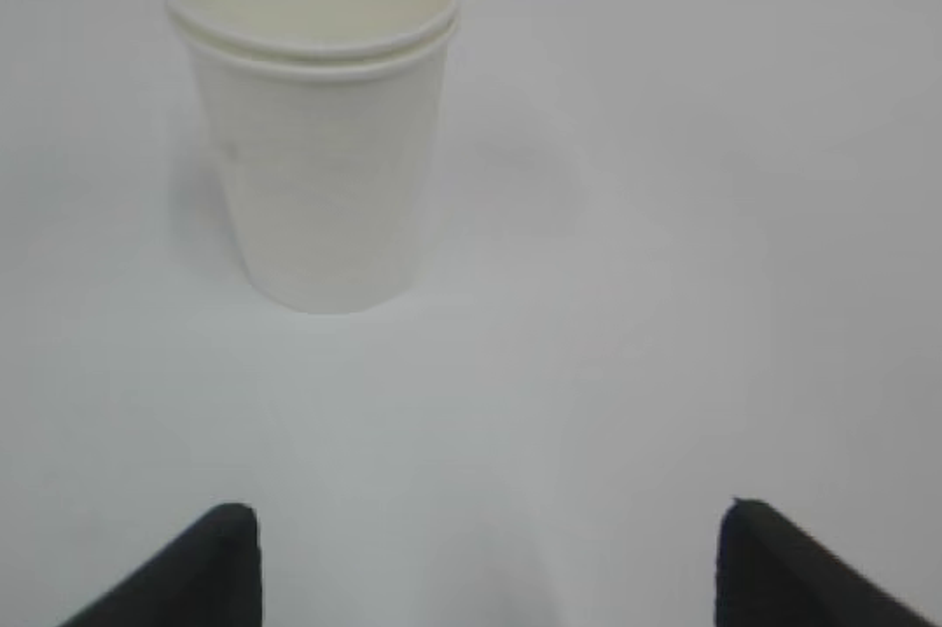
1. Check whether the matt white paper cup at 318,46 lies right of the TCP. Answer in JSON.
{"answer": false}
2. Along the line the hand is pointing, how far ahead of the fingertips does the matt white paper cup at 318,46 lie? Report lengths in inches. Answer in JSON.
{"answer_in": 3.7}
